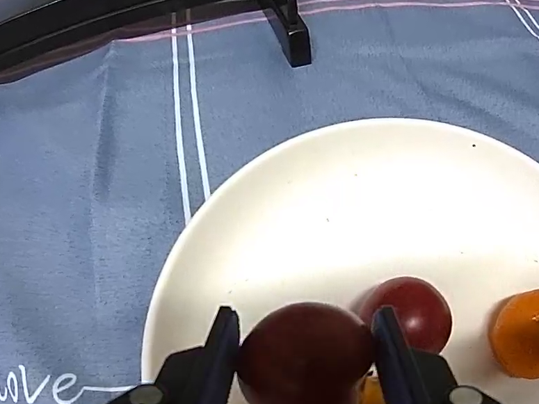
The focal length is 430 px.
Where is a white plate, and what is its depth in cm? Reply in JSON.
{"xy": [340, 210], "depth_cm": 23.2}
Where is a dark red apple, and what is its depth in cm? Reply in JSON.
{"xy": [305, 357], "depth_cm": 10.2}
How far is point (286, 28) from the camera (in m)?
0.302
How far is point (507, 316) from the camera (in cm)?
18.7
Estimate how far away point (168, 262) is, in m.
0.190
